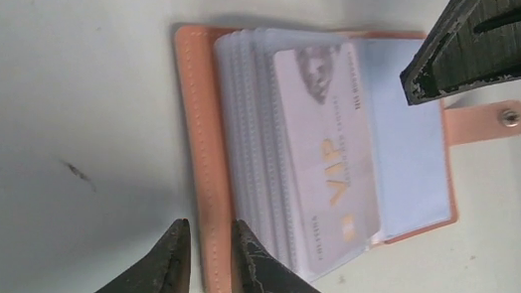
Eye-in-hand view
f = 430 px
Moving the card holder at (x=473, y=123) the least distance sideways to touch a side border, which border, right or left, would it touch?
Right

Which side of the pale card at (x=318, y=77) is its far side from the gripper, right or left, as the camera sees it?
Right

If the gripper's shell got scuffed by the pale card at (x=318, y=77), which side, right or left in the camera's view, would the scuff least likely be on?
Left

